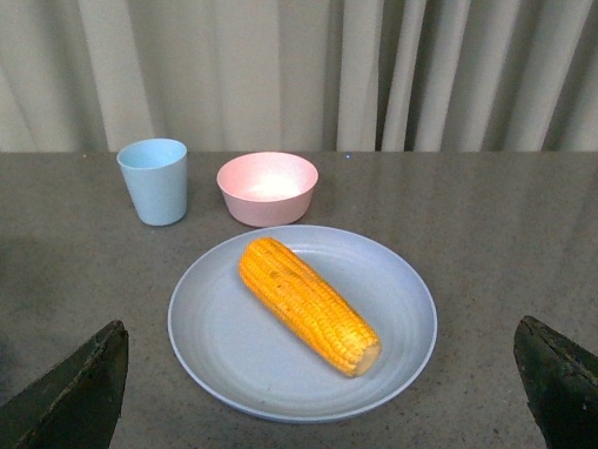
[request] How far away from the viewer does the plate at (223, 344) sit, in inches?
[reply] 15.2
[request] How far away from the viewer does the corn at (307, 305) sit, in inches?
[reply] 14.5
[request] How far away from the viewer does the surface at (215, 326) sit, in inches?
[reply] 15.8
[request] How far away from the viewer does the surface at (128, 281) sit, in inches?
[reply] 18.1
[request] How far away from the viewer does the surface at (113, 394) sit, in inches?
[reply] 3.5
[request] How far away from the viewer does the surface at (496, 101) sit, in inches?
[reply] 27.7
